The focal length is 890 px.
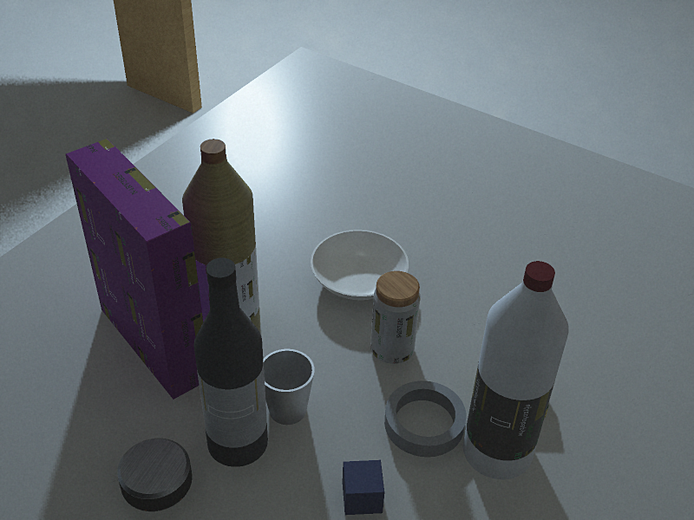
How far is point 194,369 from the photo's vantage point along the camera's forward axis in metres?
1.158

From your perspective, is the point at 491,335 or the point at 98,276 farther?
the point at 98,276

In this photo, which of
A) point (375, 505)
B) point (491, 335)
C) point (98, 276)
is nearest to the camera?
point (491, 335)

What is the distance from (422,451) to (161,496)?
1.045ft

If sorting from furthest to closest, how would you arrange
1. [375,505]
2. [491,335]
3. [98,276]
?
[98,276] → [375,505] → [491,335]

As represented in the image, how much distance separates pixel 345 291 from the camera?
1.317m

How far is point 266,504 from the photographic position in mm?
1054

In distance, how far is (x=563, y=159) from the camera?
1.582 metres

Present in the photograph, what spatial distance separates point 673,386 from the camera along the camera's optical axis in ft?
3.952

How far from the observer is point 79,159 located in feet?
3.563

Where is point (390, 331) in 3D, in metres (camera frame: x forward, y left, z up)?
(1.171, -0.058, -0.094)

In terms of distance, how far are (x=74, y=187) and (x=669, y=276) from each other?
2.896 ft

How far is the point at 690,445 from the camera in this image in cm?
113.3

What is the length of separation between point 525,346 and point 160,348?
0.461m

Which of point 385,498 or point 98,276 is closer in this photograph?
point 385,498

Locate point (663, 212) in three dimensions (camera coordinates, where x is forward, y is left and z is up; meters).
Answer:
(1.479, -0.527, 0.079)

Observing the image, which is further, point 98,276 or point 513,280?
point 513,280

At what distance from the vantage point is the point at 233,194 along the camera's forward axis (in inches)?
42.46

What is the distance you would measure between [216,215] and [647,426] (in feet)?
2.024

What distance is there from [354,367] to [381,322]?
86mm

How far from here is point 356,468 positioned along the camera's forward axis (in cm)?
104.2

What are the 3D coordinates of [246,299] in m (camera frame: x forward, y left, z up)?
(1.188, 0.134, -0.053)

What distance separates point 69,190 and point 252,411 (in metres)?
1.862
